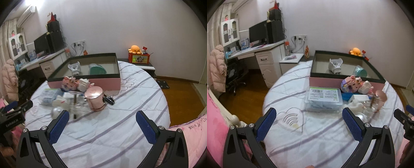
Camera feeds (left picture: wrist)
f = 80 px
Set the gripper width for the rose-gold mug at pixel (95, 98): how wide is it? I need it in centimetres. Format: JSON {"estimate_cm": 3.8}
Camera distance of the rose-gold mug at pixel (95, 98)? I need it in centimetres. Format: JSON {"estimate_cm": 18.0}
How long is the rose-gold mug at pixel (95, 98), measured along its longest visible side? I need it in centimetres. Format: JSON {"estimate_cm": 6.6}
